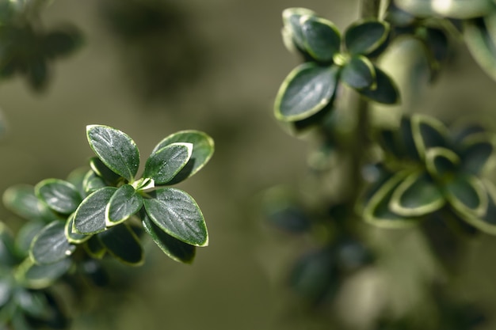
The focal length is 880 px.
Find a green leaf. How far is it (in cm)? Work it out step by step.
Pixel: (306, 92)
Edge pixels: (276, 116), (337, 66)
Size in pixels = sqrt((337 - 276)**2 + (116 - 66)**2) = 79 px
True size ~ 1.9 cm
Depth = focal length * true size / size in pixels = 880 * 1.9 / 79 = 21.2 cm
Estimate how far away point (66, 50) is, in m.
0.25
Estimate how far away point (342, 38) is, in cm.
22.0
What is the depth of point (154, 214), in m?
0.18
